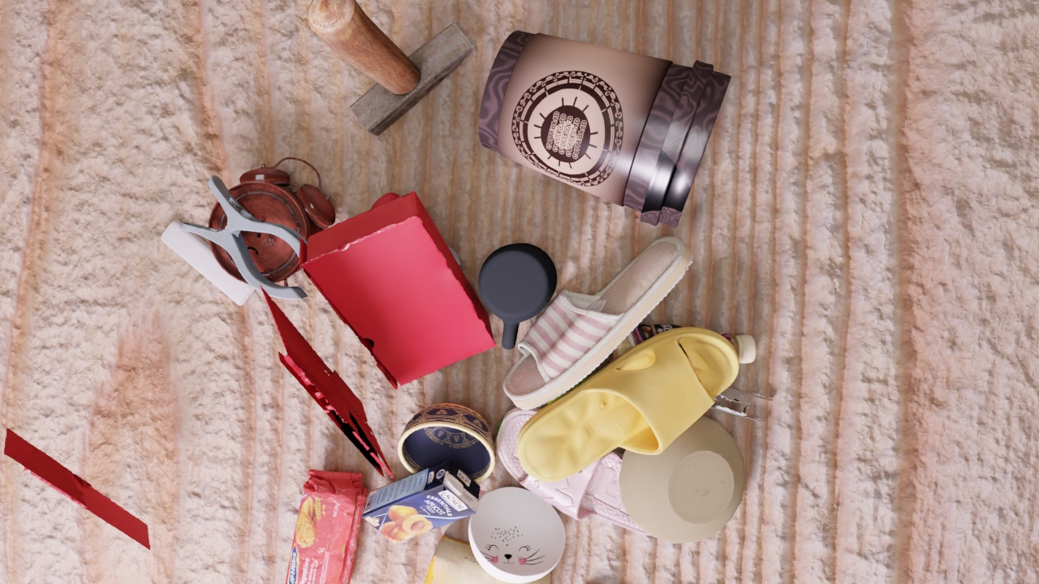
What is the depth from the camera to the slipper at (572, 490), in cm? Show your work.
Edge pixels: (497, 455), (643, 530)
Real size across the line of sight ~ 19.1 cm
Size in the image = sqrt((643 - 497)**2 + (530 - 455)**2) = 164 px
Focal length ~ 740 px
Depth = focal length * real size / size in the image = 740 * 19.1 / 164 = 86.2 cm
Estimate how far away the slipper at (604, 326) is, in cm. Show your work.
Edge pixels: (511, 401), (676, 237)
Real size across the line of sight ~ 26.2 cm
Size in the image = sqrt((676 - 511)**2 + (401 - 237)**2) = 233 px
Depth = focal length * real size / size in the image = 740 * 26.2 / 233 = 83.2 cm
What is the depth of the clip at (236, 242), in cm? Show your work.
Edge pixels: (182, 222), (293, 299)
Real size across the line of sight ~ 14.9 cm
Size in the image = sqrt((293 - 182)**2 + (299 - 222)**2) = 135 px
Depth = focal length * real size / size in the image = 740 * 14.9 / 135 = 81.7 cm
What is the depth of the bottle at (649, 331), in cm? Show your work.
Edge pixels: (622, 342), (757, 350)
Real size across the line of sight ~ 15.4 cm
Size in the image = sqrt((757 - 622)**2 + (350 - 342)**2) = 135 px
Depth = focal length * real size / size in the image = 740 * 15.4 / 135 = 84.4 cm
